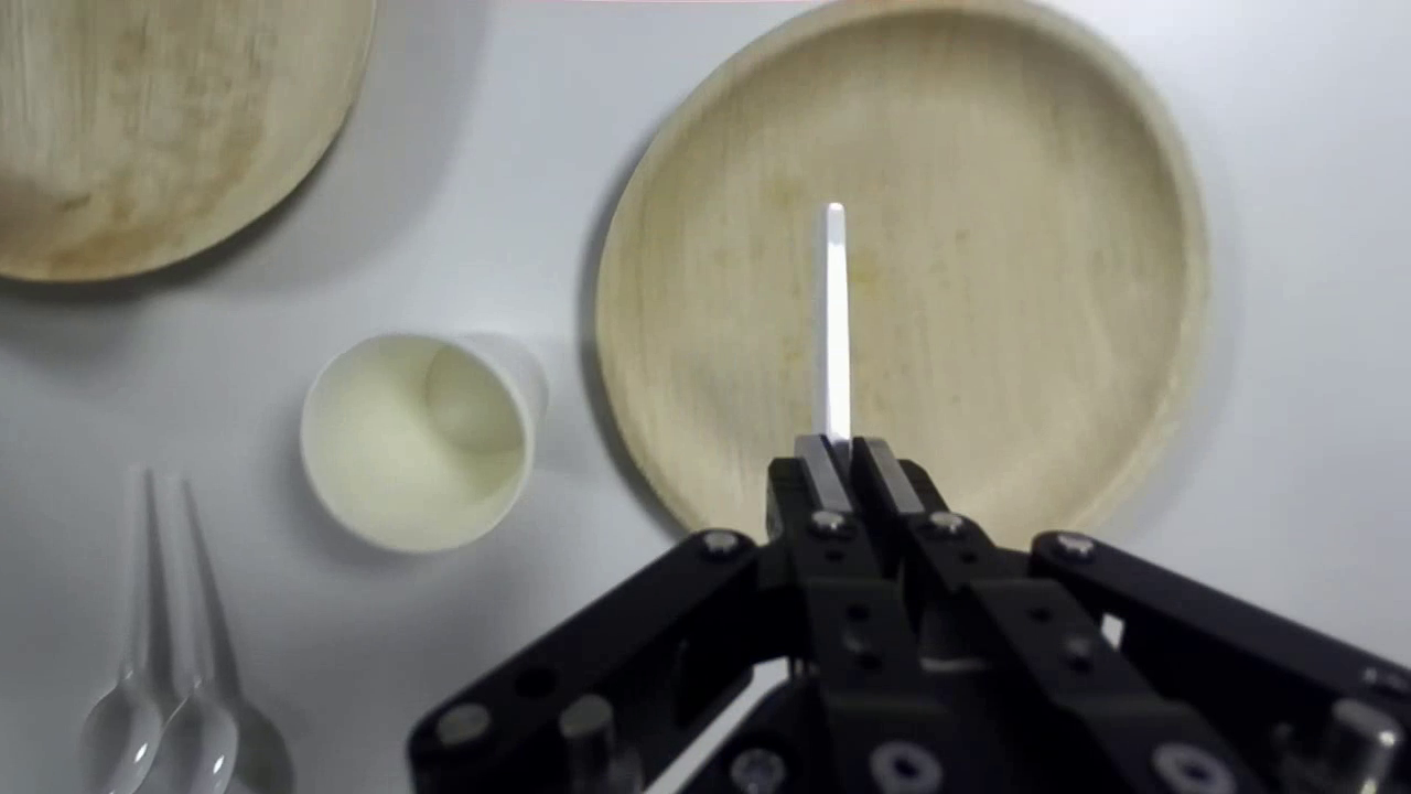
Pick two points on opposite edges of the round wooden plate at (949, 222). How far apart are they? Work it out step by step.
Actual size: about 24.1 cm
Edge pixels: (602, 251), (1208, 285)
Size in the image = sqrt((1208 - 602)^2 + (285 - 251)^2) = 607 px
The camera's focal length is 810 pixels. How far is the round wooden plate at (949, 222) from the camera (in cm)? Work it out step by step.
Depth = focal length * actual size / size in the image = 810 * 24.1 / 607 = 32.2 cm
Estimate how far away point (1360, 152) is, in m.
0.34
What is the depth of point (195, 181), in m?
0.34
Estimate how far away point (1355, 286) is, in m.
0.35
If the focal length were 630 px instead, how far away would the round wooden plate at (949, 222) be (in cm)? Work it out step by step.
Depth = focal length * actual size / size in the image = 630 * 24.1 / 607 = 25.0 cm
